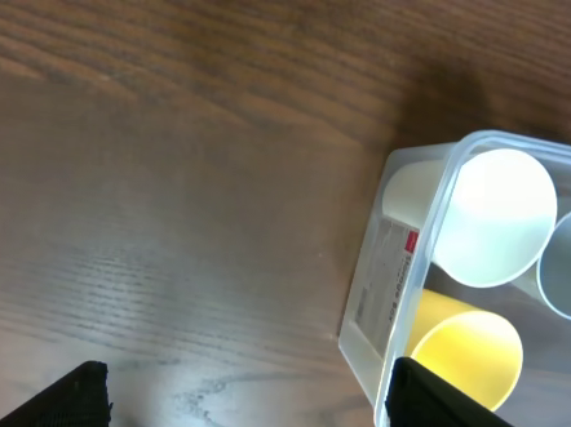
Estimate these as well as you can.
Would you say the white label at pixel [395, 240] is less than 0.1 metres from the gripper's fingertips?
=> no
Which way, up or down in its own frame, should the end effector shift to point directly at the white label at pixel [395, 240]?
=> down
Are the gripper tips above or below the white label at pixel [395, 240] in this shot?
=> below
